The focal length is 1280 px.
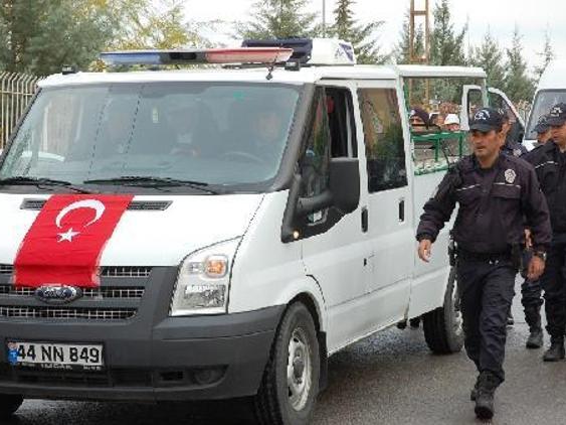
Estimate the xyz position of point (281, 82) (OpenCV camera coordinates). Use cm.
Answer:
(-1, -73, 719)

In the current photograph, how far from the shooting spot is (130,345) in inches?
242

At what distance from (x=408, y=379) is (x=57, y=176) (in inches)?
114

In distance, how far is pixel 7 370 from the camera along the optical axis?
21.1 ft

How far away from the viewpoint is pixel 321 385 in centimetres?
715

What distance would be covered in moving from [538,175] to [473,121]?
6.24 ft

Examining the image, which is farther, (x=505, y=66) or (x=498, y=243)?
(x=505, y=66)

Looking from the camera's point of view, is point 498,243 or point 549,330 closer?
point 498,243

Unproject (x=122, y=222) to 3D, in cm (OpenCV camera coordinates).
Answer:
(-80, 5, 641)

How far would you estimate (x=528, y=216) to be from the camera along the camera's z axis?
25.2 ft

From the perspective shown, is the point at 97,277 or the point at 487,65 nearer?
the point at 97,277

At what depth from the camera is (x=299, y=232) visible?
6785 mm

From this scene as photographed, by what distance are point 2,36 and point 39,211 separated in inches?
665

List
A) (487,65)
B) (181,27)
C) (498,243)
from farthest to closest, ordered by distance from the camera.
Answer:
(487,65) > (181,27) > (498,243)

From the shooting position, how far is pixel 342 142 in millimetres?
7565

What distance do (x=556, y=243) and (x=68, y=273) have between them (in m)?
4.33

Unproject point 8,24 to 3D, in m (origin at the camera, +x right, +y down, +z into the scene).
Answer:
(-4.96, -3.39, 23.19)

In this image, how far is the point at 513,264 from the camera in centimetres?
753

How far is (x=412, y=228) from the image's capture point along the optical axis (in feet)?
28.1

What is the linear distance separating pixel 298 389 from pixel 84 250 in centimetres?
143

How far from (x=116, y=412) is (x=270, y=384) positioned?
1.43m

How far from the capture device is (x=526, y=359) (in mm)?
9383

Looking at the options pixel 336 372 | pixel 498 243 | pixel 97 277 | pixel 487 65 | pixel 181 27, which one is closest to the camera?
pixel 97 277
